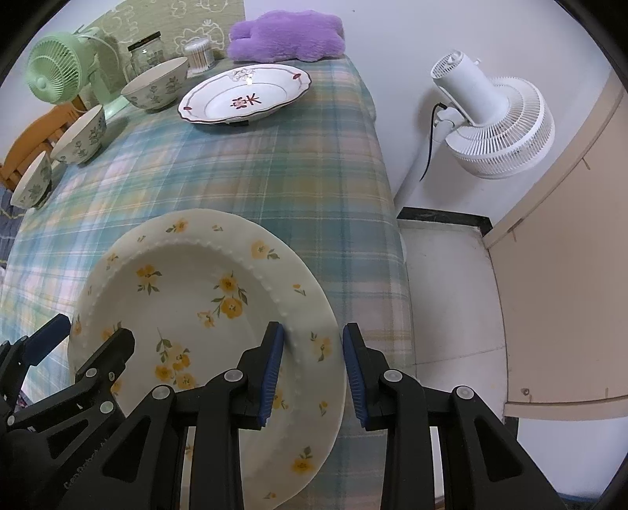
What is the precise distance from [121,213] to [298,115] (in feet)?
0.778

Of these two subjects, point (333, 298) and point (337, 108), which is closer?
point (333, 298)

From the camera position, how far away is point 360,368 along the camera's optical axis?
85mm

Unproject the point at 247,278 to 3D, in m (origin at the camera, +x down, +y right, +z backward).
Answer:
(0.006, -0.037, -0.135)

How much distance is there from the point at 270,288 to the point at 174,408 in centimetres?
7.8

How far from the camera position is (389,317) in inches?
6.37

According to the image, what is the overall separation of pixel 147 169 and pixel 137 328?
7.75 inches

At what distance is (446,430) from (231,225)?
15.0 centimetres

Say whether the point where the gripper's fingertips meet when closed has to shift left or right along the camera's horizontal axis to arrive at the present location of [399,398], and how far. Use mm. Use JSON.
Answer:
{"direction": "right", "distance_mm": 27}

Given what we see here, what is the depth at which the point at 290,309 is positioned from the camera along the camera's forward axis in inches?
4.85

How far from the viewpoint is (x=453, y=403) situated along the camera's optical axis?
63mm

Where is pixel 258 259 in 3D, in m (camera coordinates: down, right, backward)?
(-0.005, -0.030, -0.133)

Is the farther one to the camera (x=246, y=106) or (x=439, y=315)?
(x=439, y=315)

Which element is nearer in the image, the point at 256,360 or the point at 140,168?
the point at 256,360

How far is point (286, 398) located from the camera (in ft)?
0.371

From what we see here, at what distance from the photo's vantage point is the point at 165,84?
23.0 cm

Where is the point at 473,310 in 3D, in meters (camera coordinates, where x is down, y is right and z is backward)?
(0.186, 0.715, -0.886)

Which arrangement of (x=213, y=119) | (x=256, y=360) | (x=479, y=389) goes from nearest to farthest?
(x=256, y=360) → (x=213, y=119) → (x=479, y=389)

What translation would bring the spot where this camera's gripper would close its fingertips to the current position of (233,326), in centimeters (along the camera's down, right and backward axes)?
(0.0, -5.0, -1.4)

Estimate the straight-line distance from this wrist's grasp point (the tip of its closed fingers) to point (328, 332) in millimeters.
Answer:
13

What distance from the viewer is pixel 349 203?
7.81 inches

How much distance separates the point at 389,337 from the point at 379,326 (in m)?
0.011

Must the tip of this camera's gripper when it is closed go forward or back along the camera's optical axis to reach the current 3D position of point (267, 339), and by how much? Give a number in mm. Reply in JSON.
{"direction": "back", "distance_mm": 27}

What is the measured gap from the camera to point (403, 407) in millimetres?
62

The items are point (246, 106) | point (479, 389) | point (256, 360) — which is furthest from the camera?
point (479, 389)

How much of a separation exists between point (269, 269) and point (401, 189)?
0.652 m

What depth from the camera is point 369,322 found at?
0.527 feet
